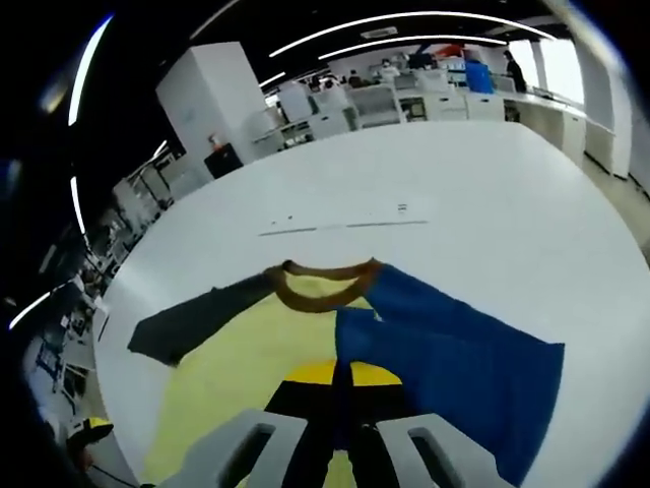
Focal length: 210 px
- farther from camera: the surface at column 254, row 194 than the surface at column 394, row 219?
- yes
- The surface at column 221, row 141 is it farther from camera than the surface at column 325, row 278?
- yes
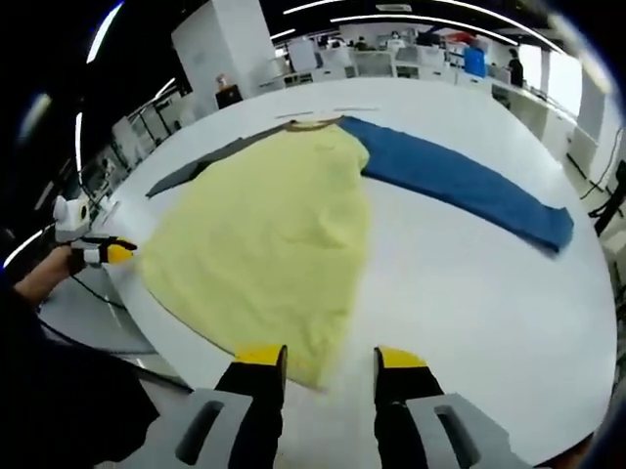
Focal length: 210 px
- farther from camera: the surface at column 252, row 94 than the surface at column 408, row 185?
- yes
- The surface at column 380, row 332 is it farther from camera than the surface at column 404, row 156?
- no
